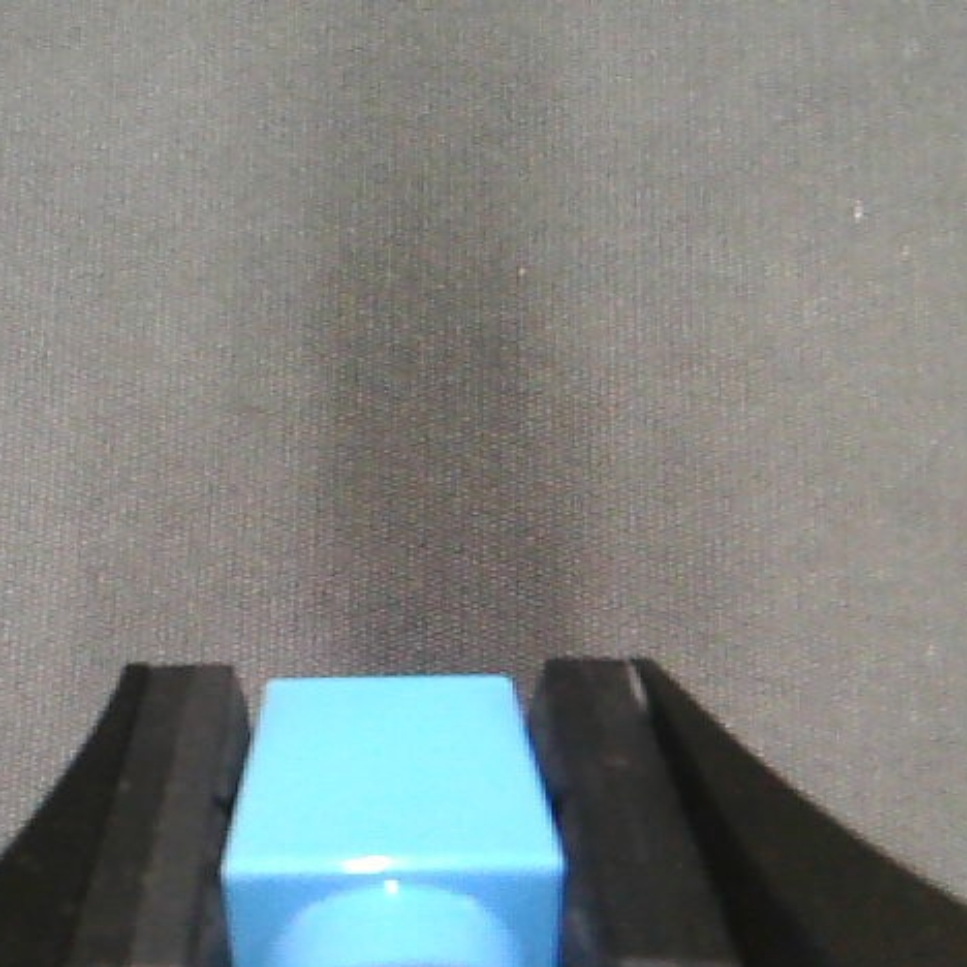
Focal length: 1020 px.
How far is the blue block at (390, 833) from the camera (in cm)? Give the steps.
Physical size ≈ 2.7 cm
Edges: (228, 833), (558, 833)
Size in pixels = 558 - 228 = 330 px
Distance = focal length * physical size / size in pixels = 1020 * 2.7 / 330 = 8.3 cm
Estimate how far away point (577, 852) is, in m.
0.081
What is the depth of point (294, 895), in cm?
8.1
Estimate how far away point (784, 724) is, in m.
0.251
